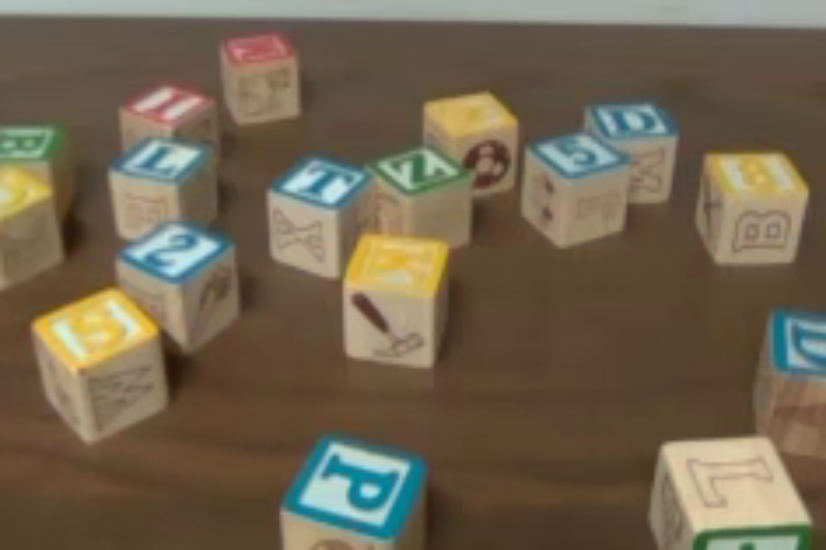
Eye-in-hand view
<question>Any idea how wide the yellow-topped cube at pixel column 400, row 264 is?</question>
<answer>Somewhere near 0.033 m.</answer>
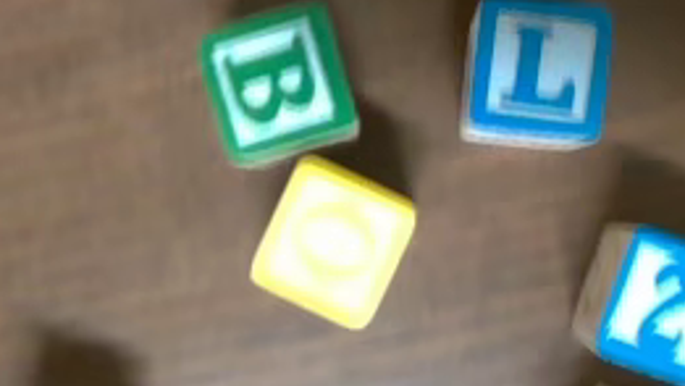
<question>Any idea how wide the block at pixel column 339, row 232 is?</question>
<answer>Somewhere near 0.030 m.</answer>
